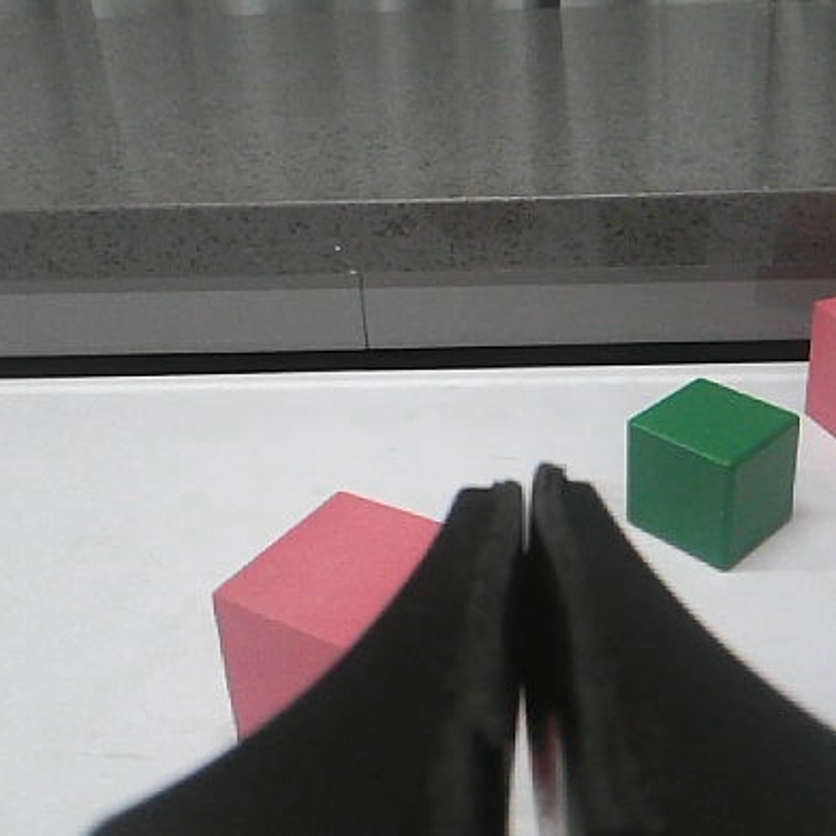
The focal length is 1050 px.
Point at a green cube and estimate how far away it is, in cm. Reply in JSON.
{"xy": [708, 452], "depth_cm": 39.2}
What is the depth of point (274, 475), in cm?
47.7
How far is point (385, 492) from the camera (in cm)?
46.3
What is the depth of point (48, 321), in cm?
56.4
